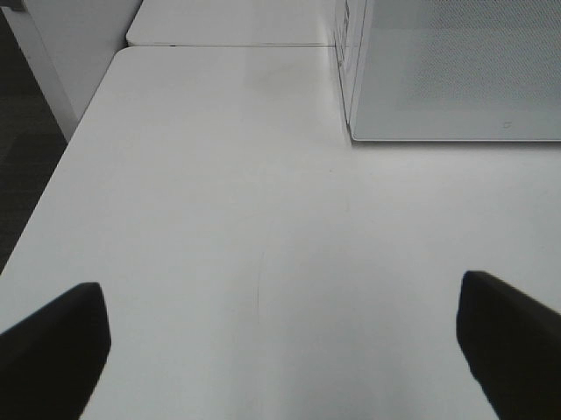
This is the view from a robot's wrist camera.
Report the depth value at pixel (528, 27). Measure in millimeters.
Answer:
Close to 422 mm.
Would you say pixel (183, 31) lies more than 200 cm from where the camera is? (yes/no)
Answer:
No.
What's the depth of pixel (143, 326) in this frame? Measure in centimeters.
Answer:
Maybe 38.5 cm.
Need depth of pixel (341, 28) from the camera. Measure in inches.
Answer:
It's 24.3 in away.
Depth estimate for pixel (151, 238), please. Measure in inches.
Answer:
It's about 17.8 in away.
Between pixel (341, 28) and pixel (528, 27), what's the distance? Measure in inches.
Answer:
Looks like 10.1 in.
